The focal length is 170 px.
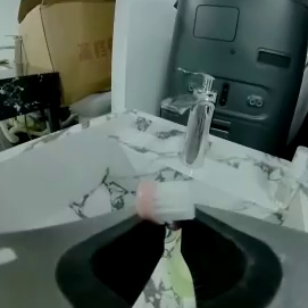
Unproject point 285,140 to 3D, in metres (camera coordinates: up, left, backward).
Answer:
(0.038, -0.538, -0.587)

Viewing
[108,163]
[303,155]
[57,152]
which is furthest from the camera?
[108,163]

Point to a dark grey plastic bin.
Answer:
(247, 51)

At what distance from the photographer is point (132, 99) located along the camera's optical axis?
79.0 cm

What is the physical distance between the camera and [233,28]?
1.410ft

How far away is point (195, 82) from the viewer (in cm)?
58.4

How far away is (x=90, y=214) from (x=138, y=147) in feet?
0.584

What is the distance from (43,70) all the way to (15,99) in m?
0.255

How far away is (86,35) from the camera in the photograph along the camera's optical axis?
0.652 metres

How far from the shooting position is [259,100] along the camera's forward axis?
1.645ft

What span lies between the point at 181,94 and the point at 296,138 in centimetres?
62.7

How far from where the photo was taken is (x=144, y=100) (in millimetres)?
876

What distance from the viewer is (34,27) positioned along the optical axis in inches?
22.02

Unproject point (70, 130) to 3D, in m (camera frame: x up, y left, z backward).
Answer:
(0.043, 0.163, -0.321)

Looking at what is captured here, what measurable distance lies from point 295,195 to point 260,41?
0.484m

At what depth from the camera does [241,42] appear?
44.0 cm

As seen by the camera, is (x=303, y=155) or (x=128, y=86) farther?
(x=128, y=86)

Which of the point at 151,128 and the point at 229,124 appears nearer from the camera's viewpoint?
the point at 151,128
